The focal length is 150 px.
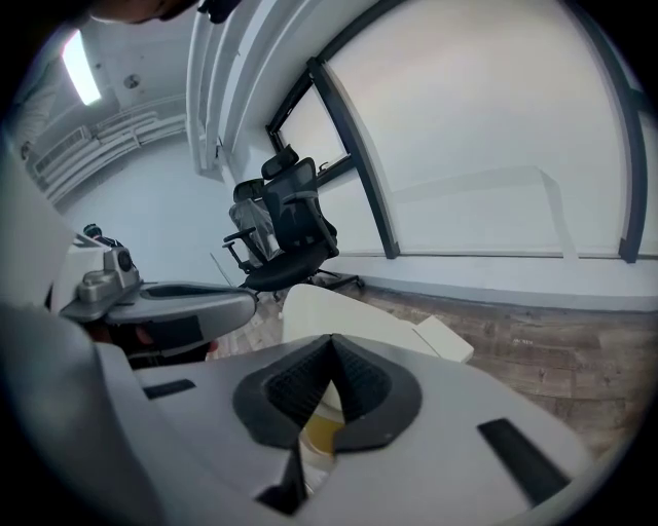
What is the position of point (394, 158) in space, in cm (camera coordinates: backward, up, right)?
(-86.6, 65.3, 40.3)

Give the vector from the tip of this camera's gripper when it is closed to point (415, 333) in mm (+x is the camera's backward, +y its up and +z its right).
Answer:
(-133, -79, 155)

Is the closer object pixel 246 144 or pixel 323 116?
pixel 323 116

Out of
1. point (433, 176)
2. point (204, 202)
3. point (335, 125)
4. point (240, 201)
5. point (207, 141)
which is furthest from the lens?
point (204, 202)

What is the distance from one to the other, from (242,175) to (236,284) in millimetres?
1668

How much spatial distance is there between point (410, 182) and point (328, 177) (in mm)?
698

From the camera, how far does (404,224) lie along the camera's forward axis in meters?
1.072

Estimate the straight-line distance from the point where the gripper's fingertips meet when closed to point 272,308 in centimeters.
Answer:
148.9

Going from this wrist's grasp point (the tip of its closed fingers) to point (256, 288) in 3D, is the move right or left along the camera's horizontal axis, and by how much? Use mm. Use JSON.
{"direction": "left", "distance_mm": 410}

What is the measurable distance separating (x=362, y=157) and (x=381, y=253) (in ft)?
2.591

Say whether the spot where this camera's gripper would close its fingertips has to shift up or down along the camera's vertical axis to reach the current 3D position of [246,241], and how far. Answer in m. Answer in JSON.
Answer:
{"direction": "up", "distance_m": 0.168}

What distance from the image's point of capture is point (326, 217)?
1.624 metres

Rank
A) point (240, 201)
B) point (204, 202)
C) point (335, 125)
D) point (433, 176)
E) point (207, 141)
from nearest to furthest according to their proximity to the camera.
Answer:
1. point (433, 176)
2. point (335, 125)
3. point (240, 201)
4. point (207, 141)
5. point (204, 202)

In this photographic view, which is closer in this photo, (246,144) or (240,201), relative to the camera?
(240,201)

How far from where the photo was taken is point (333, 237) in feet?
3.267

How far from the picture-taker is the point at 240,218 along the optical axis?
3.719 feet

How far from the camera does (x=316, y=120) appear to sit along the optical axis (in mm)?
1035

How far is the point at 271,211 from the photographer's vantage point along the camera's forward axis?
3.740 ft

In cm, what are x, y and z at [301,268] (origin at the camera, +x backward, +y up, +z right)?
(-69.6, -4.5, -14.0)

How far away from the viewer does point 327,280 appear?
134.3cm

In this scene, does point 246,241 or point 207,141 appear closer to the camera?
point 246,241

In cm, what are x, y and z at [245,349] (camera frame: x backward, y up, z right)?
(-97.4, -68.5, -65.4)

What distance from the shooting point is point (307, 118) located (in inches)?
41.98

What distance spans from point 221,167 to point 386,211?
2.212 meters

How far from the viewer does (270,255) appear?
54.32 inches

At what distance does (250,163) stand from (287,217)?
3.630 feet

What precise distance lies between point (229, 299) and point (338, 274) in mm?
985
